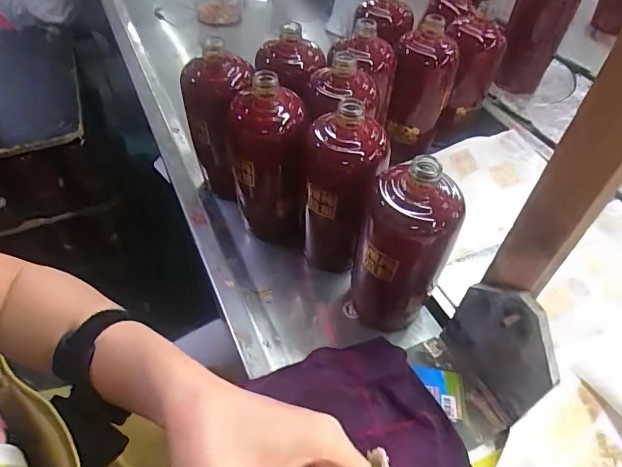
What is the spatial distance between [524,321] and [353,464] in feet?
0.626

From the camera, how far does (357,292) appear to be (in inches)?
18.70

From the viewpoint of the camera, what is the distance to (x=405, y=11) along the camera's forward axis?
0.615 m

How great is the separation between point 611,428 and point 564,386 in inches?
1.94

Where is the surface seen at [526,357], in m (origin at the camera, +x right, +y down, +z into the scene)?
(0.170, 0.098, 0.356)

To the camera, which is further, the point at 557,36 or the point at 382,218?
the point at 557,36

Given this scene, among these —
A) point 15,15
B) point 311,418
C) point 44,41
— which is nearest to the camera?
point 311,418

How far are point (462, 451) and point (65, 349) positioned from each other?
31.9cm

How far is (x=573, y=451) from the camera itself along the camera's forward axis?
0.381m

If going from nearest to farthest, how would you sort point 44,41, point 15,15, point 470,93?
point 470,93 → point 44,41 → point 15,15

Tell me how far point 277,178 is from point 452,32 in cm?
34.1

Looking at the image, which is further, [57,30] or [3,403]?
[57,30]

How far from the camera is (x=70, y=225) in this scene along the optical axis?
1.137m

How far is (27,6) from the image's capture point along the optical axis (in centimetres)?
139.5

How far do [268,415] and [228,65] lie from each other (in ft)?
1.218

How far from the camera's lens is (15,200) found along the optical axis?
3.504ft

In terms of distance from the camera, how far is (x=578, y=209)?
0.934 ft

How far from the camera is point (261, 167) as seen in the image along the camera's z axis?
49.4 centimetres

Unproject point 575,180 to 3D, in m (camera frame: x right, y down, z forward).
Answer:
(0.165, -0.033, 0.280)

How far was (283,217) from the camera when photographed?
522 mm

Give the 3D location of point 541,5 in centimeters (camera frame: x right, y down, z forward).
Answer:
(34.9, -34.6, 68.5)

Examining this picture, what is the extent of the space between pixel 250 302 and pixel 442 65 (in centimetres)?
36.6

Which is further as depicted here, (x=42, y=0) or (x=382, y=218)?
(x=42, y=0)
